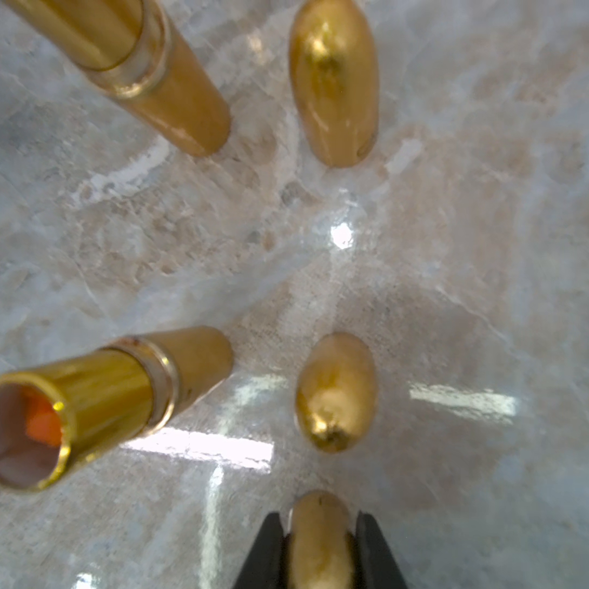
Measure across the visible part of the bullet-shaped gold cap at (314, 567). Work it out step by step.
Physical span ≈ 1.3 cm
Opposite edges: (286, 567), (355, 567)
Span in pixels = 355 − 286 = 69 px
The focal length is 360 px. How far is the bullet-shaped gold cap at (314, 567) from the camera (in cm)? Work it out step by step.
Distance from the camera = focal length × physical span / span in pixels = 360 × 1.3 / 69 = 6.8 cm
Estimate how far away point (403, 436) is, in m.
0.103
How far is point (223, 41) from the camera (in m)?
0.101
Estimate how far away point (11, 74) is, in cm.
10.9
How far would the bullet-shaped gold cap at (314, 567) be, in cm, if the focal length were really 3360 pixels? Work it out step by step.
Distance from the camera = focal length × physical span / span in pixels = 3360 × 1.3 / 69 = 63.3 cm
